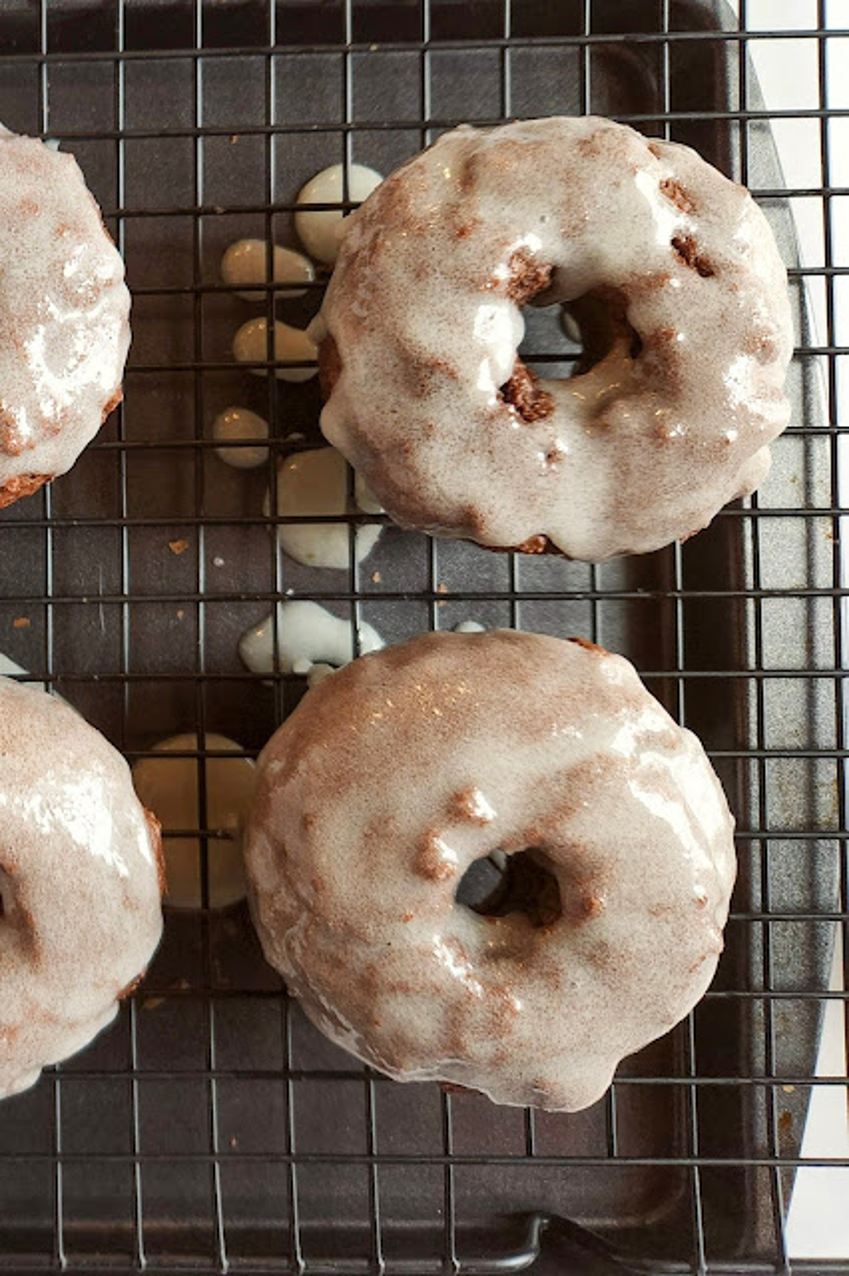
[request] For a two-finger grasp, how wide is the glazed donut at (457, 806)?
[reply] Around 0.08 m across.
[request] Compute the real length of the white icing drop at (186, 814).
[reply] I'd guess 0.03 m.
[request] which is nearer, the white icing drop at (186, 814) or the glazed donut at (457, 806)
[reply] The glazed donut sits closer.
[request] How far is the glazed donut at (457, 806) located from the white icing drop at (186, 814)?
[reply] Somewhere around 0.07 m.
